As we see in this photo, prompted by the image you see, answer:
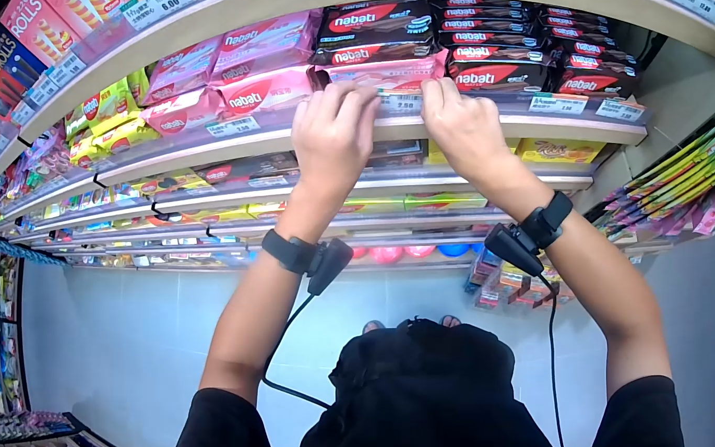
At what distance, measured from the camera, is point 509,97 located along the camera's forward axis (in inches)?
13.39

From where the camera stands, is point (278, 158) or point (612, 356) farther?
point (278, 158)

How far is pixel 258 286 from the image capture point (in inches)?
12.86

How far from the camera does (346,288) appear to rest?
52.13 inches

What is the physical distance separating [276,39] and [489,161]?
0.273 m

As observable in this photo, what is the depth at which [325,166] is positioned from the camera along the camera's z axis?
316mm

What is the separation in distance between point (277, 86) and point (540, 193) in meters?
0.316

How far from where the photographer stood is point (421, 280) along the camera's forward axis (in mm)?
1391

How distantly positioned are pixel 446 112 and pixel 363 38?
0.385ft

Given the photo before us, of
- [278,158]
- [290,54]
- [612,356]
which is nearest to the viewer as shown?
[612,356]

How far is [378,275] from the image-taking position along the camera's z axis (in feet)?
4.507

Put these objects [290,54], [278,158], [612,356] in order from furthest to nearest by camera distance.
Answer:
[278,158] → [290,54] → [612,356]

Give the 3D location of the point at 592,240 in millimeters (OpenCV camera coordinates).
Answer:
(220, 14, 243)

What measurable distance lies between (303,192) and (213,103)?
18.2 cm

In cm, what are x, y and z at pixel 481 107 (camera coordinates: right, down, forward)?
(11.9, -11.5, 28.3)

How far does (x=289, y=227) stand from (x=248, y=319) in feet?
0.354

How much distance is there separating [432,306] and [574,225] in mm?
1189

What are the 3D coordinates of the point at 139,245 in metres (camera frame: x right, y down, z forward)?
(-0.999, 0.085, 1.212)

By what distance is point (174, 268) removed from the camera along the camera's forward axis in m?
1.611

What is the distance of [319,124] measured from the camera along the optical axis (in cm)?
30.2

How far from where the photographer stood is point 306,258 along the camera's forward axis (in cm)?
35.2

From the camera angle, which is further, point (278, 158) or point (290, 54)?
point (278, 158)
